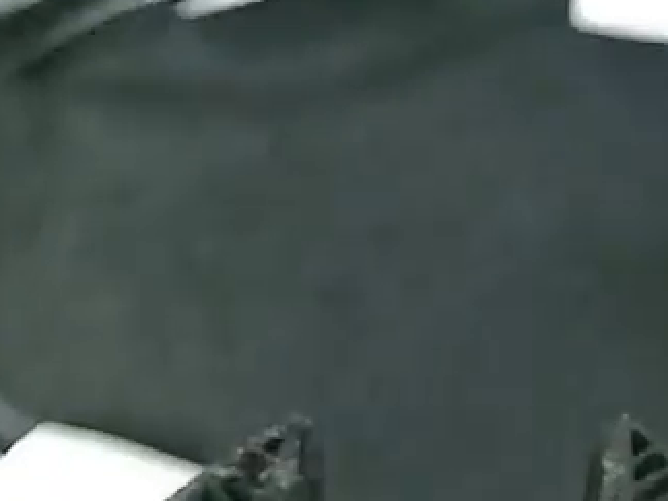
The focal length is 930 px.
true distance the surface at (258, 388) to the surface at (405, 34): 8.7 cm.
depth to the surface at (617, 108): 20.7 cm.
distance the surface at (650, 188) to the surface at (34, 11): 14.1 cm.
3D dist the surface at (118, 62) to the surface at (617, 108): 11.0 cm.
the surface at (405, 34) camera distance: 20.9 cm.
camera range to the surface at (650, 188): 20.8 cm.
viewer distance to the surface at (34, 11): 21.4 cm.
